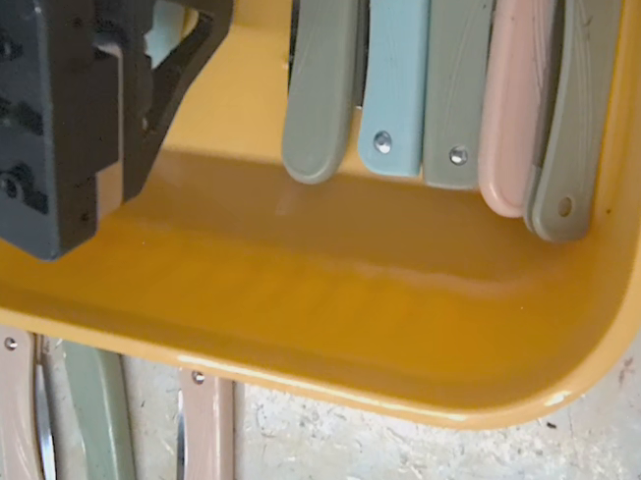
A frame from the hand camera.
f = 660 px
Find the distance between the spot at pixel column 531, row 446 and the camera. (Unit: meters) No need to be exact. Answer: Around 0.24 m.
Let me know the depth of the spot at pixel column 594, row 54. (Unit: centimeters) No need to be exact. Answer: Around 18 cm.
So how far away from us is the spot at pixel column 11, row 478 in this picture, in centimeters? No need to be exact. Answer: Around 33 cm.
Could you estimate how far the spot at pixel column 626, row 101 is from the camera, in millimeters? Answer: Around 184 mm.
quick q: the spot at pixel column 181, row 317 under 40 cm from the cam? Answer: Yes.
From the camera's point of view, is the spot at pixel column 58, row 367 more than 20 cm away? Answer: Yes.
